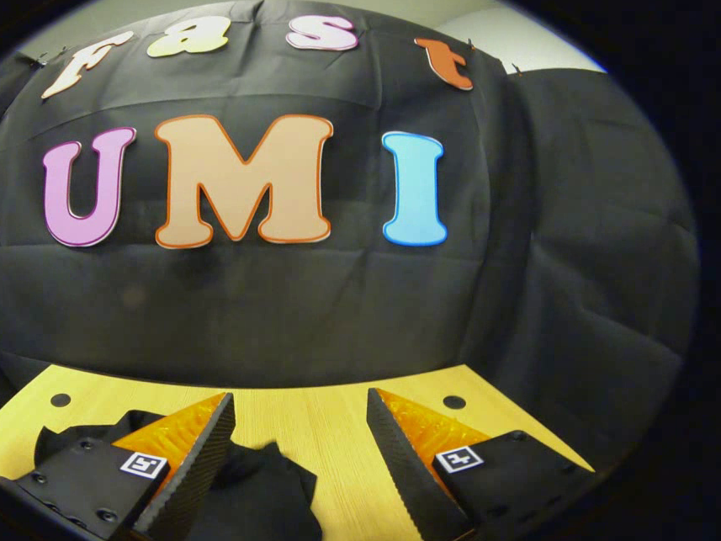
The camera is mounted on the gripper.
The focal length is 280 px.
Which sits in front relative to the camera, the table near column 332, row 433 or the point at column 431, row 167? the table near column 332, row 433
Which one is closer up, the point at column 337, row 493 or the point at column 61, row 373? the point at column 337, row 493
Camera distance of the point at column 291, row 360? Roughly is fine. 59 cm
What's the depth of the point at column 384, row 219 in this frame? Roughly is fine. 61 cm
